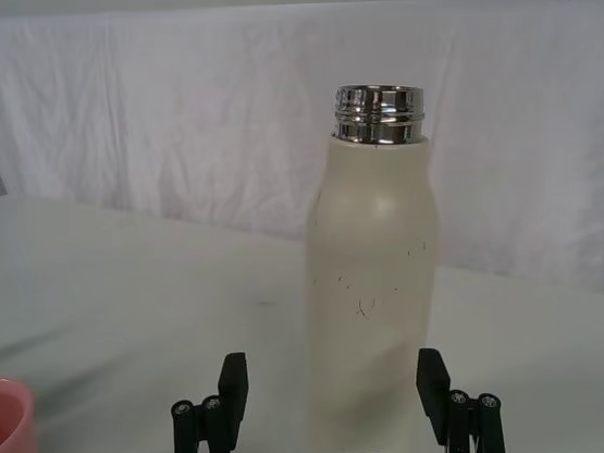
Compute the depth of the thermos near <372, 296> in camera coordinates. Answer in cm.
20.4 centimeters
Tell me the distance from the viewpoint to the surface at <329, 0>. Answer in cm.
71.5 centimeters
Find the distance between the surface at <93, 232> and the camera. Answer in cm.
63.9 centimeters
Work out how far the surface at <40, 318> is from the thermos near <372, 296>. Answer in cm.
37.4 centimeters
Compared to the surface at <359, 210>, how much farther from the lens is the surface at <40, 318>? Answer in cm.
23.3 centimeters
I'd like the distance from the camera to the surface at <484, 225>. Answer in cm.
55.0 centimeters
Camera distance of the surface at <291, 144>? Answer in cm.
61.6 centimeters
